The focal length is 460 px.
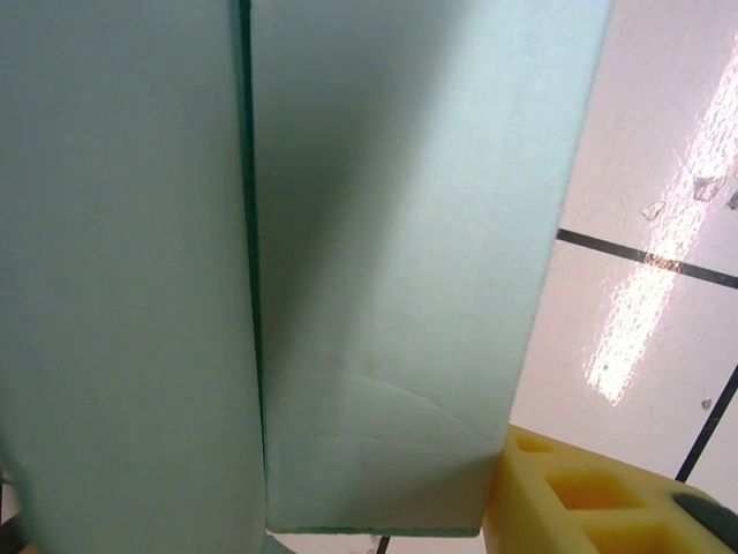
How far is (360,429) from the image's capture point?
0.259ft

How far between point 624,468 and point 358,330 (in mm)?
48

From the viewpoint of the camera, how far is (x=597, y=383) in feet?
0.56

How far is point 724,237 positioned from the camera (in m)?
0.15

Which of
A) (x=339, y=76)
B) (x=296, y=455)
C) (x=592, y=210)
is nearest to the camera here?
(x=339, y=76)

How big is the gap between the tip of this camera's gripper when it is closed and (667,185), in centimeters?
13.0

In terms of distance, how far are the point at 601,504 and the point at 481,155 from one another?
0.186 ft

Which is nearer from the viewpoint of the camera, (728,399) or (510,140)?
(510,140)

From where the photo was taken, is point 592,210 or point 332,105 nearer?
point 332,105

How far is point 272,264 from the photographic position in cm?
6.7

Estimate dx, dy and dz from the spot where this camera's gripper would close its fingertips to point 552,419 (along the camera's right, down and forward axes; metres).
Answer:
(0.071, 0.020, 0.083)

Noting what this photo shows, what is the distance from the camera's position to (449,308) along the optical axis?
7.0 cm

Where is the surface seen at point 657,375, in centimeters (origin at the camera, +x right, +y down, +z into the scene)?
(10.6, 3.5, 16.5)

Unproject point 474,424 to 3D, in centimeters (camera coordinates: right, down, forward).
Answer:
(1.8, 2.4, 7.7)

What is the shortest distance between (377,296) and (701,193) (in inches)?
5.40

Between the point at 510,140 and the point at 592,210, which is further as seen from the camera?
the point at 592,210

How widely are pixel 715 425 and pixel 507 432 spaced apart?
134mm

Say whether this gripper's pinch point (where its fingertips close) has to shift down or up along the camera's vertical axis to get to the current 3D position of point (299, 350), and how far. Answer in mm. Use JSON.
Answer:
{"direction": "up", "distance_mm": 23}

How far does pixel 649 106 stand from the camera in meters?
0.14

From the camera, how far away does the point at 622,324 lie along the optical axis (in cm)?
16.3

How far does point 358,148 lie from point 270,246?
0.02 metres

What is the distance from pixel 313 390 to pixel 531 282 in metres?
0.04

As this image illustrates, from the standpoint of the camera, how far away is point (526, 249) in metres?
0.07

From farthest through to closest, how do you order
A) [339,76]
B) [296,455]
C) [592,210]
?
[592,210] → [296,455] → [339,76]

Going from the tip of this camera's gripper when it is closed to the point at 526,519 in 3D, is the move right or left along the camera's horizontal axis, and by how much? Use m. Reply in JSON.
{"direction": "right", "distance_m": 0.021}

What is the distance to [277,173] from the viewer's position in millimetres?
62

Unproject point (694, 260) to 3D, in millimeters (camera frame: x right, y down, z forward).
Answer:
(112, -7, 154)
